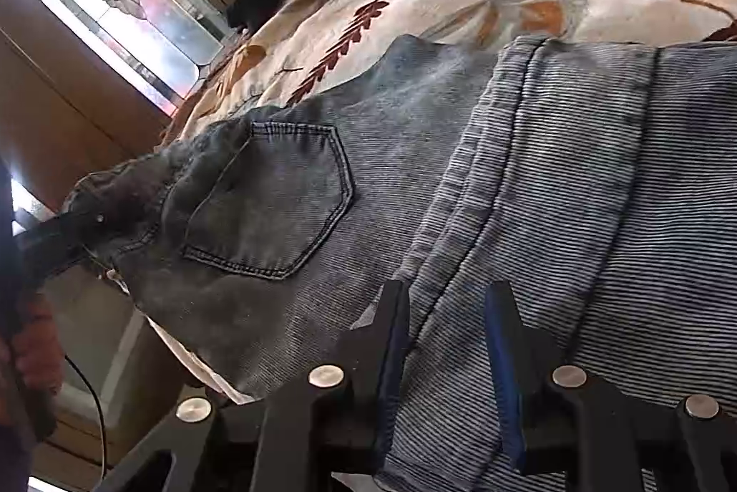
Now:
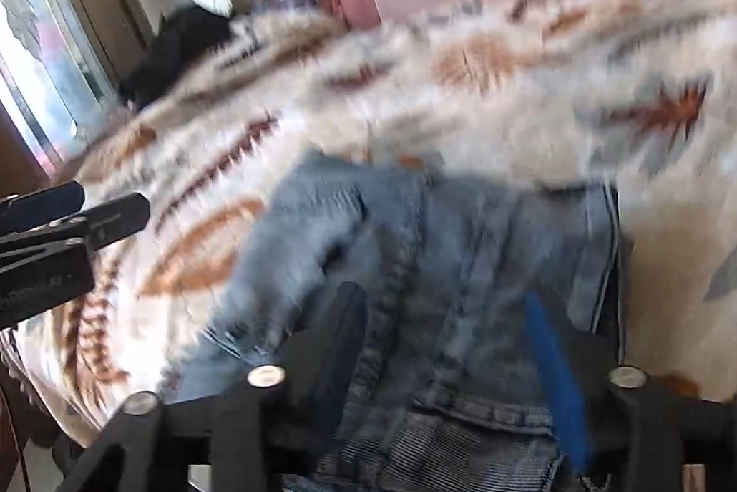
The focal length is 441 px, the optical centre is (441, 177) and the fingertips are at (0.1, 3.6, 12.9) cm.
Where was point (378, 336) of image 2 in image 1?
[468, 300]
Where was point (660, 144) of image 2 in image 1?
out of view
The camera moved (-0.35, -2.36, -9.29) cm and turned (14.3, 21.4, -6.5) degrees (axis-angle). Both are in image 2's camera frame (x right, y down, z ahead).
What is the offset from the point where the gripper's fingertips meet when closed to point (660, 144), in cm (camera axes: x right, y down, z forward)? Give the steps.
In image 1: out of view, so can't triangulate
Depth ≈ 32.1 cm
Right of the camera ≈ 17.5 cm
Down from the camera ≈ -2.6 cm
Offset = (right, down, depth) − fingertips = (17.5, -2.6, 32.1) − (0.1, 3.6, 12.9) = (17.4, -6.2, 19.2) cm
Between the fingers? no
